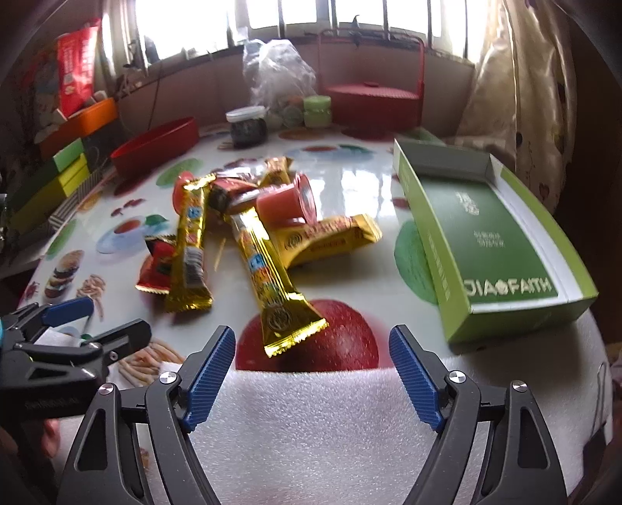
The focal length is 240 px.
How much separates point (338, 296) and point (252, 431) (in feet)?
0.323

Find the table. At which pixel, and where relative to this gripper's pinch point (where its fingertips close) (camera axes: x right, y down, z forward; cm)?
(362, 268), offset (3.6, -3.3, 3.9)

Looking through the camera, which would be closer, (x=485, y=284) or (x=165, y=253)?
(x=485, y=284)

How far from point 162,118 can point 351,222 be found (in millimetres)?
711

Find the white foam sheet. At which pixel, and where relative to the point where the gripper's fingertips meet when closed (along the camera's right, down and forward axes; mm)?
(331, 427), offset (9, 42, -35)

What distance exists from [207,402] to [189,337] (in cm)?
7.8

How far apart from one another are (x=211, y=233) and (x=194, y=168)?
0.195 meters

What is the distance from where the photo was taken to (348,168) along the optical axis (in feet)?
0.906

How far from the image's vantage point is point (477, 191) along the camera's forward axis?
0.230 metres

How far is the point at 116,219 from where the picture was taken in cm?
25.3

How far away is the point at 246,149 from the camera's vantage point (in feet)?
1.159

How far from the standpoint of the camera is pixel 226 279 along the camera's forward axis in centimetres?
17.0

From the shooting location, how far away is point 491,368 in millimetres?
103

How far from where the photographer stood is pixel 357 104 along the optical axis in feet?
1.209

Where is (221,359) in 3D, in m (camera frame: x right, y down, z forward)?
(-0.039, 0.042, 0.094)

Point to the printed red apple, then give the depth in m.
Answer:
(342, 346), 0.131 m

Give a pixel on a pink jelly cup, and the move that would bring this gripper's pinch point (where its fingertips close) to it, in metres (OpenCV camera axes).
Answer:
(286, 202), offset (-0.019, -0.083, 0.049)

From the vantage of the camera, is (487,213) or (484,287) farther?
(487,213)

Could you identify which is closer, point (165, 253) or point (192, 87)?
point (165, 253)

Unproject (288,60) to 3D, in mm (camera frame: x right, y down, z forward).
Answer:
(-44, -418, 357)

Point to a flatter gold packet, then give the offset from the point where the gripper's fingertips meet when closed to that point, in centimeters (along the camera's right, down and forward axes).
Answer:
[327,241], offset (1.1, -5.2, 3.8)

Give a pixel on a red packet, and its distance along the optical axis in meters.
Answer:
(156, 268), 0.159 meters

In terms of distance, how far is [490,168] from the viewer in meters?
0.239
